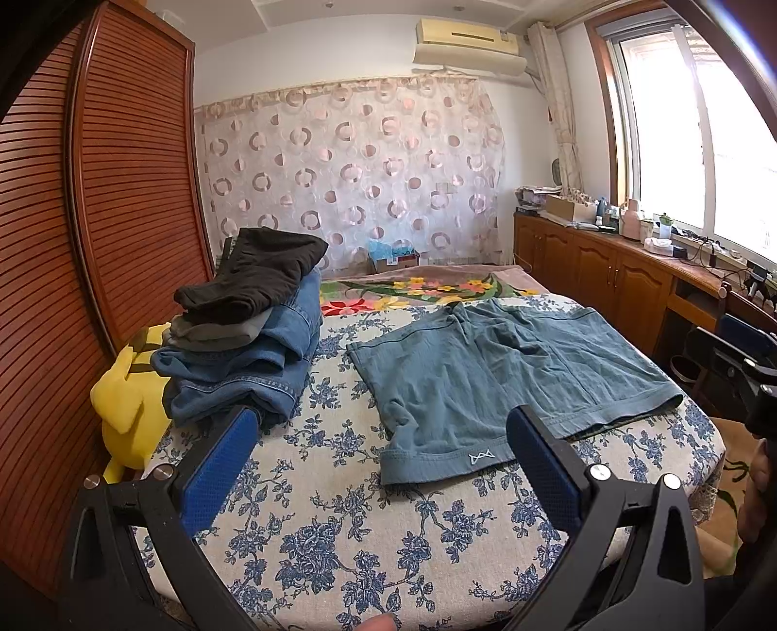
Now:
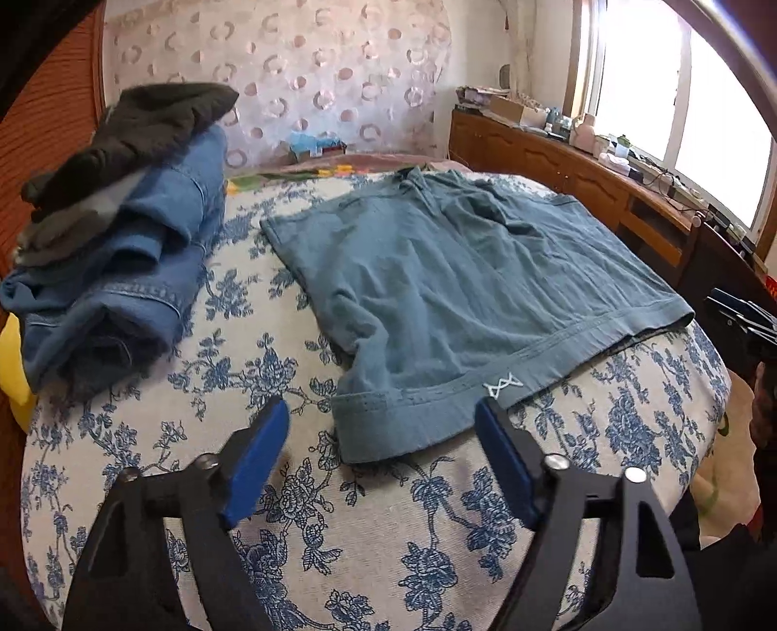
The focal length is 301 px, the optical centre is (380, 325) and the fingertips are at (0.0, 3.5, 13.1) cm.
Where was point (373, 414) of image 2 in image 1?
[399, 461]
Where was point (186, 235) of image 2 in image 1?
[300, 354]
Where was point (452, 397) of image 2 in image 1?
[447, 460]
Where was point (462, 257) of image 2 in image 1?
[479, 377]
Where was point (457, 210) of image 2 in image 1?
[484, 340]
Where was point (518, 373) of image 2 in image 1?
[494, 450]
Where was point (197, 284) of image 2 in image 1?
[303, 384]
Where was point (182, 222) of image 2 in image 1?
[298, 346]
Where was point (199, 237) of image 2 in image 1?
[306, 354]
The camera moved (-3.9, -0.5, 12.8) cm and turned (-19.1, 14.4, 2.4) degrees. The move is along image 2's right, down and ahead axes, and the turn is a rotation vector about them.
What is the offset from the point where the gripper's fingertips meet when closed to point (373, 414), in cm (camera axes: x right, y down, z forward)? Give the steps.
In image 1: (399, 461)
Lens distortion: too large to triangulate
Depth ≈ 12.8 cm
Right of the camera = (x − centre x) × depth / focal length = (373 − 380) × 12.8 / 301 = -0.3 cm
Down from the camera = (y − centre y) × depth / focal length = (414 − 325) × 12.8 / 301 = 3.8 cm
Offset = (right, down, depth) − fingertips = (-0.3, 3.8, 12.8) − (0.0, 3.5, 13.1) = (-0.3, 0.3, -0.3) cm
Between the fingers? yes
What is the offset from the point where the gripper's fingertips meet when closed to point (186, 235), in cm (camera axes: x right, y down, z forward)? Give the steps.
In image 1: (300, 354)
Lens distortion: too large to triangulate
Depth ≈ 16.9 cm
Right of the camera ≈ -13.5 cm
Down from the camera ≈ -6.3 cm
Offset = (right, down, depth) − fingertips = (-13.5, -6.3, 16.9) − (0.0, 3.5, 13.1) = (-13.5, -9.8, 3.8) cm
Between the fingers? no
